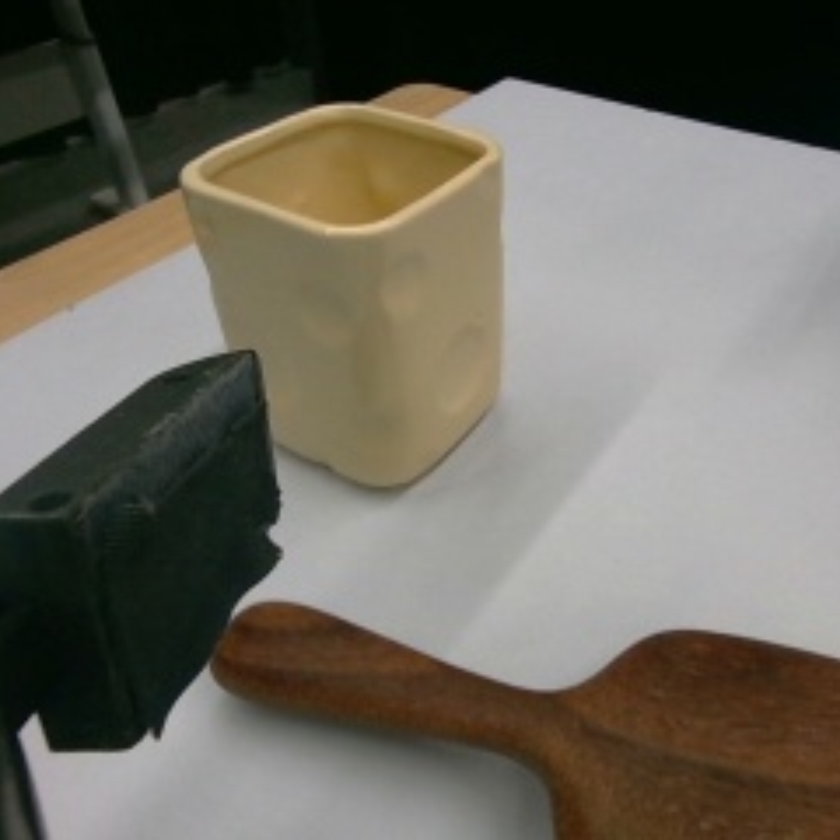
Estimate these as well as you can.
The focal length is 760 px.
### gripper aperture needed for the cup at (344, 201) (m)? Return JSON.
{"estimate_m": 0.095}

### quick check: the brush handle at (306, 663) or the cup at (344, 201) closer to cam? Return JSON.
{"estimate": "brush handle"}

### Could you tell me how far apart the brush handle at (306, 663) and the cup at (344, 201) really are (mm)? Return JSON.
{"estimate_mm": 172}

